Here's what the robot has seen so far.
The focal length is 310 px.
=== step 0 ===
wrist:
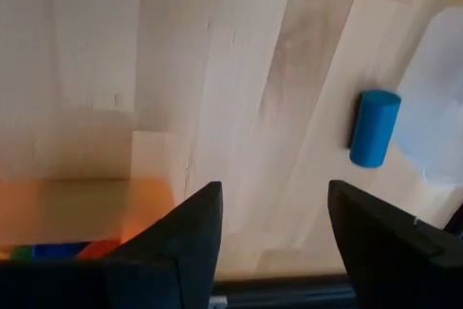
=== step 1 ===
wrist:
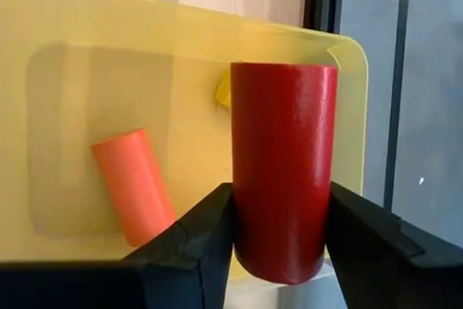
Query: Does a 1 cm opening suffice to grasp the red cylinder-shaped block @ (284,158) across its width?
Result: no
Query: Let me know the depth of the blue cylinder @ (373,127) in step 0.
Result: It's 24.5 cm away.
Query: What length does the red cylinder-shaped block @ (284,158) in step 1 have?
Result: Best guess, 6.0 cm.
